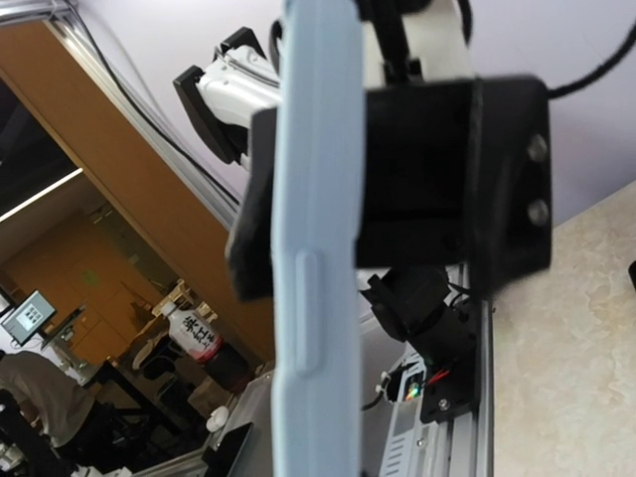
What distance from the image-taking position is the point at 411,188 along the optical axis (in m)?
0.180

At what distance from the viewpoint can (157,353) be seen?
3.263m

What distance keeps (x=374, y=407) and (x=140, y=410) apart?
3.336 m

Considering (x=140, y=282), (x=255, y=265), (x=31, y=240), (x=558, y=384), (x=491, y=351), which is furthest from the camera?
(x=140, y=282)

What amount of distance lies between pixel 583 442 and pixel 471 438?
0.120m

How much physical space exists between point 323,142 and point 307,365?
4.7 cm

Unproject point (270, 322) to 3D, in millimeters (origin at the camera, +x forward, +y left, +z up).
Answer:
(1697, 143, -282)

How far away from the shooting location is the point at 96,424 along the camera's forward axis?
2.903 m

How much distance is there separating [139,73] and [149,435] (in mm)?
3231

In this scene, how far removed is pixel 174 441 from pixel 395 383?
3.271m

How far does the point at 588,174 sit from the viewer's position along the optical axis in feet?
2.118

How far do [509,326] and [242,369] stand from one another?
606mm

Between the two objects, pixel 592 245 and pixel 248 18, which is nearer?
pixel 592 245

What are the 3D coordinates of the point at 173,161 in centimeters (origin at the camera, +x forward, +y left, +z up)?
(78.9, 22.3, 12.3)

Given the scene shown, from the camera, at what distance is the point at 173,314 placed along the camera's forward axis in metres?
0.973

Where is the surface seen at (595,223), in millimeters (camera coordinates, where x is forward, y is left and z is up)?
(587, -355, 20)

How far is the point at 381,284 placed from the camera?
20.31 inches

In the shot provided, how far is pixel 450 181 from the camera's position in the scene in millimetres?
174

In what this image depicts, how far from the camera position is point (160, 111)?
0.777 meters

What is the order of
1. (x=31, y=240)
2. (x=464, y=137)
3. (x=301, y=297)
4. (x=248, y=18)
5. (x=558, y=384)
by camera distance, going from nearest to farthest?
(x=301, y=297) → (x=464, y=137) → (x=558, y=384) → (x=248, y=18) → (x=31, y=240)

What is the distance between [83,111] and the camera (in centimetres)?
153.9

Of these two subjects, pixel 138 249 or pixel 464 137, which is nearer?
pixel 464 137

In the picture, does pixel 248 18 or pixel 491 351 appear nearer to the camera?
pixel 491 351
